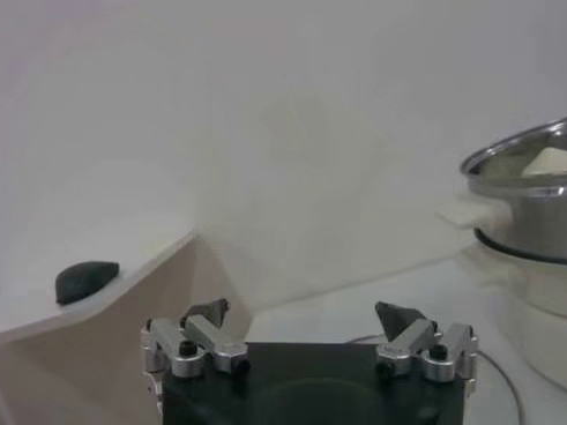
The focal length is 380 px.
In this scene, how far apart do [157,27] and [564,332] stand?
747 mm

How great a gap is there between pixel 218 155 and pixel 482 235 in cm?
49.2

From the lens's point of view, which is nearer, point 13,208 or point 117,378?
point 13,208

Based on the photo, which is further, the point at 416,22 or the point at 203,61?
the point at 203,61

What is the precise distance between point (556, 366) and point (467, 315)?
172mm

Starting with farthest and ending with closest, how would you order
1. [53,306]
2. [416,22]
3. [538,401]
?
[416,22] → [53,306] → [538,401]

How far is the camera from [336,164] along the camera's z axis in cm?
70.5

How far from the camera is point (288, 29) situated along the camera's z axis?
658mm

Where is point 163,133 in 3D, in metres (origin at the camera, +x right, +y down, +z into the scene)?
(-0.234, -0.154, 0.743)

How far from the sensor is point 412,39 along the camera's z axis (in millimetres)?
632

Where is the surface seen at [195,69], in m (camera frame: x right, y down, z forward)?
(-0.162, -0.263, 0.702)

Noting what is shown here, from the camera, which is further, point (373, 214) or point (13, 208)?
point (13, 208)

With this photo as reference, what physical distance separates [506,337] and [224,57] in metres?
0.62

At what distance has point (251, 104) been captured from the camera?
0.70 m

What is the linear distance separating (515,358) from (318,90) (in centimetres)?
50.2

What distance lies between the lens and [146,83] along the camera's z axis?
72.3 cm

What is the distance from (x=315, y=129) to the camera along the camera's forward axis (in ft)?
2.28

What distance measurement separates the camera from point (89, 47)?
0.72 meters

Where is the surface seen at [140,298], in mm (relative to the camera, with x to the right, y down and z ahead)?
(-317, 190, 841)

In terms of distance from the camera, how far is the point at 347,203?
71.9 centimetres

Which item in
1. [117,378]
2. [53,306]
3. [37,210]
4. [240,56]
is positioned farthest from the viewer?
[117,378]

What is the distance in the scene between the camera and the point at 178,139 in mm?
741

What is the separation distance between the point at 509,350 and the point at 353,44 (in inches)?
20.35
